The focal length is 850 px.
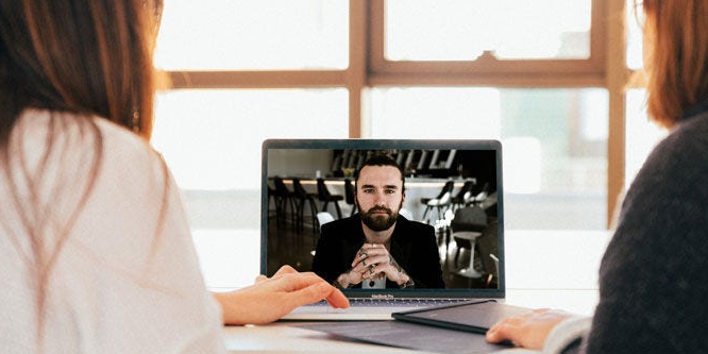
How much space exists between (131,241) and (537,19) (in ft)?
7.94

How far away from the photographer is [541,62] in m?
2.82

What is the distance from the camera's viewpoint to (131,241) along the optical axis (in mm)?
657

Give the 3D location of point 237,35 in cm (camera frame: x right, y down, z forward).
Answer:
(-40, -49, 291)

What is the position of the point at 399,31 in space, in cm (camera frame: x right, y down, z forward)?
(15, -50, 290)

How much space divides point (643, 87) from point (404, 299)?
2.21 ft

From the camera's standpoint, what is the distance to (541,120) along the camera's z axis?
293cm

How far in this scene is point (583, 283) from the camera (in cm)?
286

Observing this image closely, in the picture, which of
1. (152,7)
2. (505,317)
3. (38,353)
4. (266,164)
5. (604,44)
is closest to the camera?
(38,353)

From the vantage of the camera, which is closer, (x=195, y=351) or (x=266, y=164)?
(x=195, y=351)

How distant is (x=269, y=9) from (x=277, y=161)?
149cm

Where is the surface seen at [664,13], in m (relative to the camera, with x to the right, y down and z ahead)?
(0.32, -0.17, 0.89)

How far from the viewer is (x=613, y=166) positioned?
276cm

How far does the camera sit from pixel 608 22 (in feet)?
9.14

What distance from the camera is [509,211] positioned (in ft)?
9.63

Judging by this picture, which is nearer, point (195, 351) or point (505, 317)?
point (195, 351)

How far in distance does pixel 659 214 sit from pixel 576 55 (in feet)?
7.09

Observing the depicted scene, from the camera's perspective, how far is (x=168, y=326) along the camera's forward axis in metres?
0.67

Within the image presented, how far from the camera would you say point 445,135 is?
290 cm

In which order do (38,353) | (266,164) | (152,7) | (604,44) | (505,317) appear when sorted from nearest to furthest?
1. (38,353)
2. (152,7)
3. (505,317)
4. (266,164)
5. (604,44)

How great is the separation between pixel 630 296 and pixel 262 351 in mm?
506

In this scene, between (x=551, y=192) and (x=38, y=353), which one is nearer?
(x=38, y=353)

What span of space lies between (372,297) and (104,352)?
88 cm
